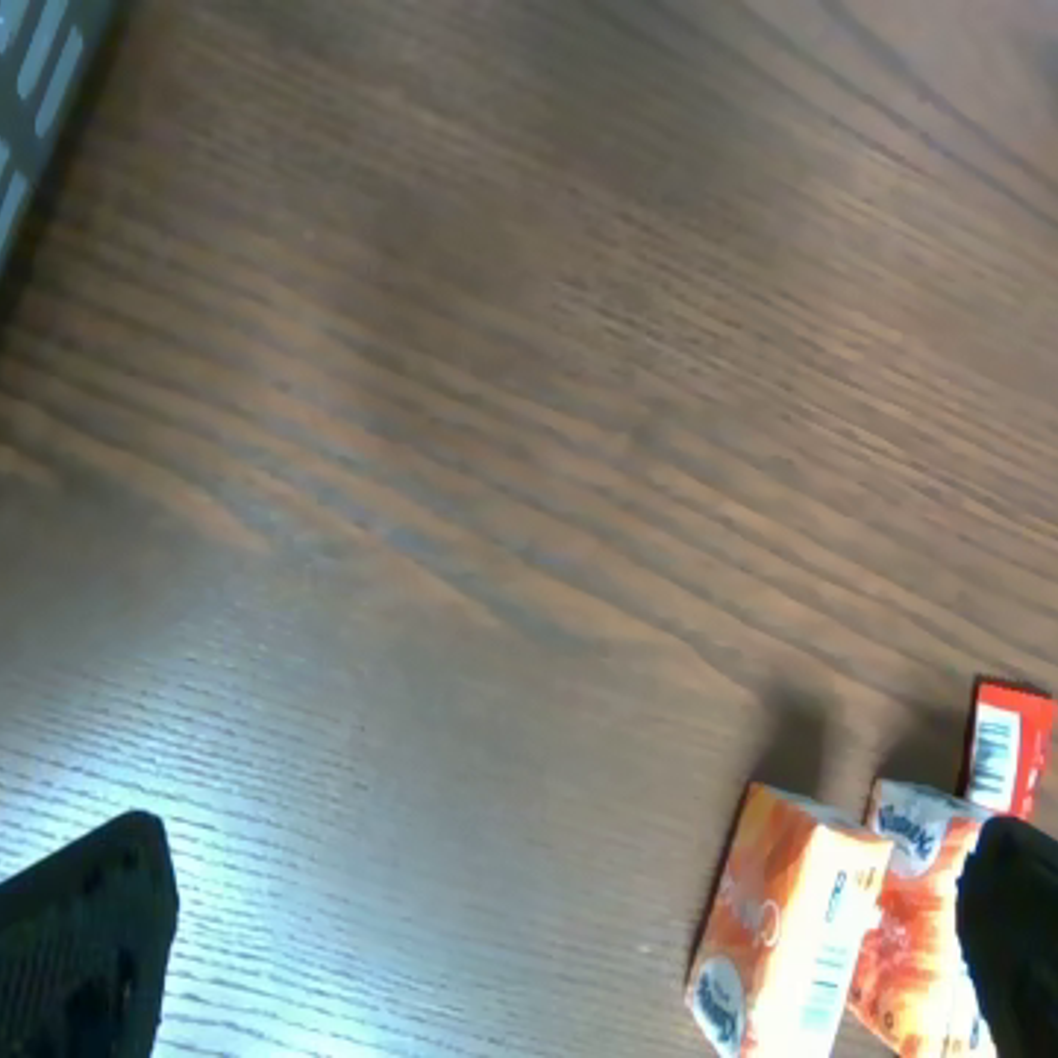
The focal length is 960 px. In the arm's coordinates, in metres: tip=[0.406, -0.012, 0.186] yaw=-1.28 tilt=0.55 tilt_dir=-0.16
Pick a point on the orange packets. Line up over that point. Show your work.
Orange packets: pixel (792, 912)
Going straight down, the gripper lands at: (387, 662)
Offset right in the picture ~ 0.105 m
Offset up in the picture ~ -0.065 m
Picture right, in the arm's axes = (cos(yaw), sin(yaw)) = (cos(-1.28), sin(-1.28)) = (0.287, -0.958)
Picture up, in the arm's axes = (-sin(yaw), cos(yaw)) = (0.958, 0.287)
Move = offset right * picture right + offset up * picture up = 0.105 * (0.287, -0.958) + (-0.065) * (0.958, 0.287) = (-0.032, -0.119) m
Target = tip + move = (0.406, -0.012) + (-0.032, -0.119) = (0.374, -0.131) m
Distance to move = sqrt((-0.032)**2 + (-0.119)**2) = 0.123 m
Lined up before moving (within 0.02 m)? 0.123 >= 0.02, so no
